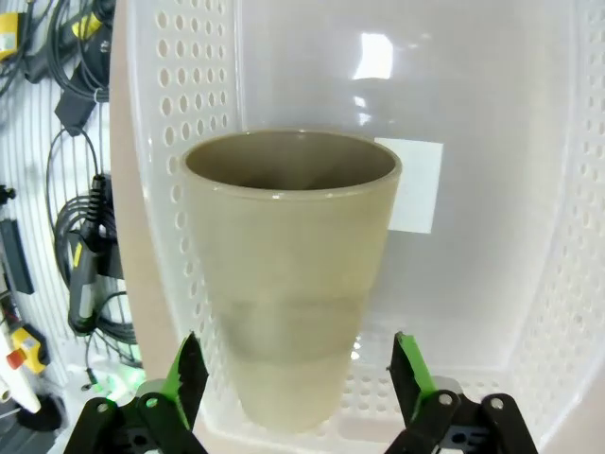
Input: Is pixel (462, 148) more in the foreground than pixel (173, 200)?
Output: No.
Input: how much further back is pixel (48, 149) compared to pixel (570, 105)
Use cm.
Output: 27 cm.
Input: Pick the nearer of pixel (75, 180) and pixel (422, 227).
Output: Pixel (422, 227).
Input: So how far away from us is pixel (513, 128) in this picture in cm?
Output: 16 cm.
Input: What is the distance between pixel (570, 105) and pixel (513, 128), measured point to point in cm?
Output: 4 cm.
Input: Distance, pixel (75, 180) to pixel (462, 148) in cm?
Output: 48 cm.
